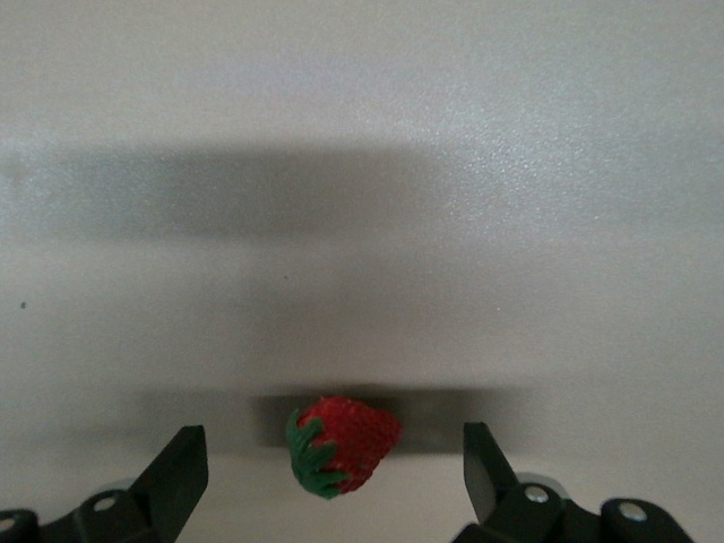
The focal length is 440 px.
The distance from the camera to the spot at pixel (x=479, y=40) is fourteen centimetres.
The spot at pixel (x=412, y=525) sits eighteen centimetres from the camera.
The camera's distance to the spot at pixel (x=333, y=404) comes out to sixteen centimetres.
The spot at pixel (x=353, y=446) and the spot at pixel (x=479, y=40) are fourteen centimetres apart.
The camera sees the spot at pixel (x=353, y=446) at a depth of fifteen centimetres.
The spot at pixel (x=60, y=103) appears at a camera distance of fifteen centimetres.
